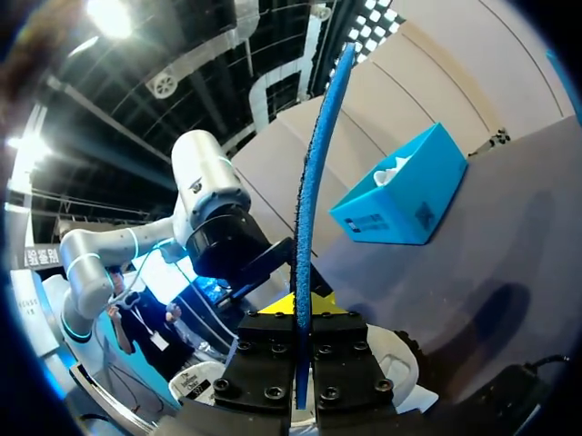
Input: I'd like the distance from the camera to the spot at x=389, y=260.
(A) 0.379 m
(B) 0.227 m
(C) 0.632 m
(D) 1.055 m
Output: (A) 0.379 m
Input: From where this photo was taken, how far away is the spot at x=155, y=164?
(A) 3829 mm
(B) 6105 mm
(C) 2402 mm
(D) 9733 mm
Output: (A) 3829 mm
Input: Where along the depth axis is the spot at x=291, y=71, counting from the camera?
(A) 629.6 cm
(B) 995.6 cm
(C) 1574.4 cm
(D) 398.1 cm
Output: (D) 398.1 cm
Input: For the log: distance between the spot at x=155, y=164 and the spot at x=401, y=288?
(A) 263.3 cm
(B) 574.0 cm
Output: (B) 574.0 cm
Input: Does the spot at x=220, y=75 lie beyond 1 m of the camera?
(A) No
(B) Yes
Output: (B) Yes
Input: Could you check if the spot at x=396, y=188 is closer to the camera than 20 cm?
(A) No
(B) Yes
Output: (A) No
